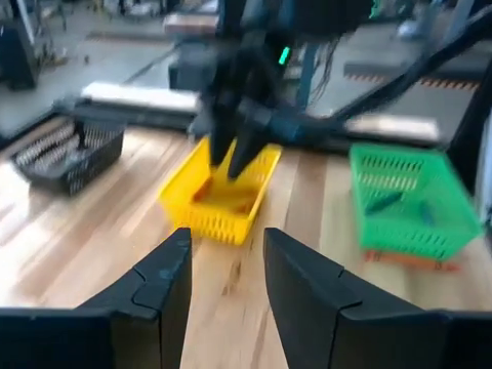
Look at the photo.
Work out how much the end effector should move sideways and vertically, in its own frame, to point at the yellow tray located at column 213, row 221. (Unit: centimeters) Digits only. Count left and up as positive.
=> (-0.3, -10.7)
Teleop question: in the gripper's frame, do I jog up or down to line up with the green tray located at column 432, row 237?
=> down
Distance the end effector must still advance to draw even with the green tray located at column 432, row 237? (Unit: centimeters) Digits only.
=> 20.2
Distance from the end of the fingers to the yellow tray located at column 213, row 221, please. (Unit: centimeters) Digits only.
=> 26.0
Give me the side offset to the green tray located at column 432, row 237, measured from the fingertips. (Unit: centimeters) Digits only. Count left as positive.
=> -22.4
